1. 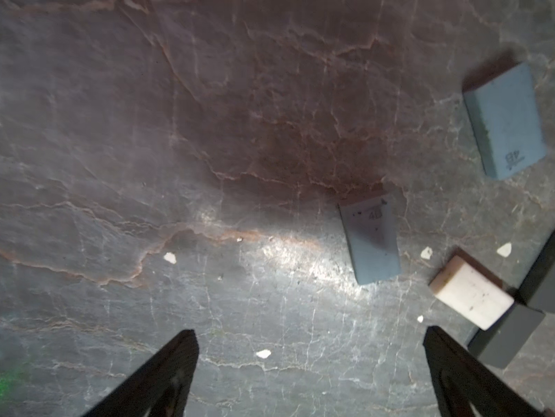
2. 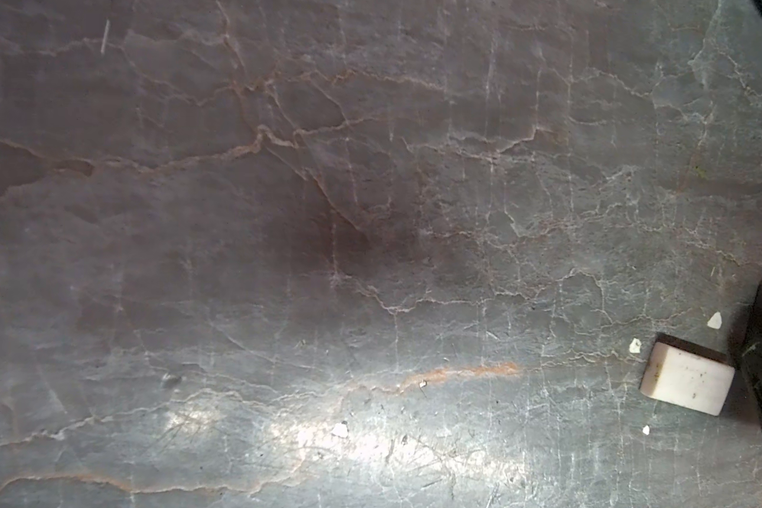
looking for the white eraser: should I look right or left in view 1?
right
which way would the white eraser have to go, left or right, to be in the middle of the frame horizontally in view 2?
left
